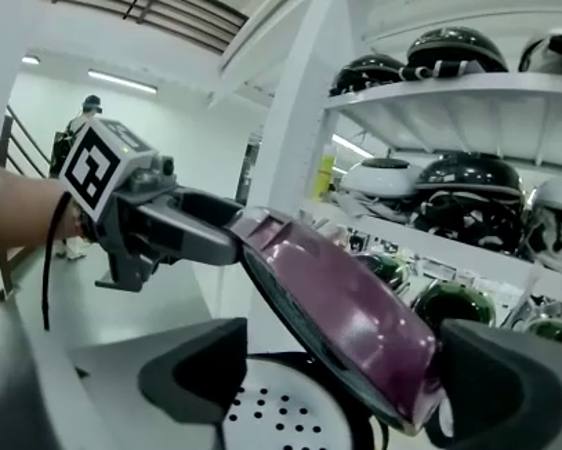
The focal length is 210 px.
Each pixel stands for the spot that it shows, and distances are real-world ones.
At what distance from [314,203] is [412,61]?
22.34 inches

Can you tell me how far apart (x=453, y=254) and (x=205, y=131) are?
14.670 ft

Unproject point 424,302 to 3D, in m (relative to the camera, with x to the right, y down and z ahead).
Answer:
(0.435, 0.257, 0.529)

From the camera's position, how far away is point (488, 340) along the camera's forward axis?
3.7 cm

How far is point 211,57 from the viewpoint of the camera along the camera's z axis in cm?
260.2

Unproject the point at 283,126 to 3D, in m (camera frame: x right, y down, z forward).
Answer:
(-0.003, -0.395, 0.803)

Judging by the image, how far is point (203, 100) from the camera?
373.7 cm

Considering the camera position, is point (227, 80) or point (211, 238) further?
point (227, 80)

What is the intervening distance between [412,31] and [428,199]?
1.580 meters

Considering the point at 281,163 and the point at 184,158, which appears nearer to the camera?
the point at 281,163

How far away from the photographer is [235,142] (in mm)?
4240

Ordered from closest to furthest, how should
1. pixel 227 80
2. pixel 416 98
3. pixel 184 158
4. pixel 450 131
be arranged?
1. pixel 416 98
2. pixel 450 131
3. pixel 227 80
4. pixel 184 158

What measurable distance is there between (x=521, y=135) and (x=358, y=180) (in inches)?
24.10

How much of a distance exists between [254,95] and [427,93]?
3.117 m

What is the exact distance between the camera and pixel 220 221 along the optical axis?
269mm

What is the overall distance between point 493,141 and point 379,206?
0.575 meters

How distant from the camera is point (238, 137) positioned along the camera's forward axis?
13.882ft

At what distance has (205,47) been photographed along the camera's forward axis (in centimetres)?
253.2

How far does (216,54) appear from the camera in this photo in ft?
8.552

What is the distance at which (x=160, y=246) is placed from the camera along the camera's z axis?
172 millimetres

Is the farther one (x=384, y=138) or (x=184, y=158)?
(x=184, y=158)

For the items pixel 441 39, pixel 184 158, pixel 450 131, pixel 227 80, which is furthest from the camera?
pixel 184 158

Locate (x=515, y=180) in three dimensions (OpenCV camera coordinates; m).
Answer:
(0.541, -0.107, 0.284)
